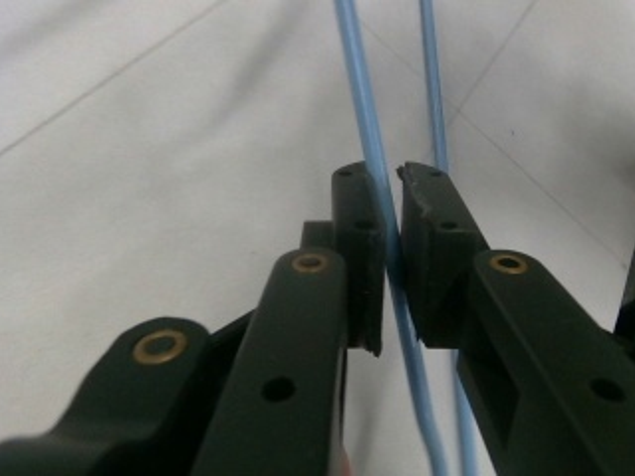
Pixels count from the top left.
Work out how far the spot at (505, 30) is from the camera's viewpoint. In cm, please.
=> 20.5 centimeters
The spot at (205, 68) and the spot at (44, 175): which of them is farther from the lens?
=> the spot at (205, 68)
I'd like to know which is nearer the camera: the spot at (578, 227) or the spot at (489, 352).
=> the spot at (489, 352)
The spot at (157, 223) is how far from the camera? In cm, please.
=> 12.5 centimeters
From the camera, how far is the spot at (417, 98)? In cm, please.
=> 17.3 centimeters
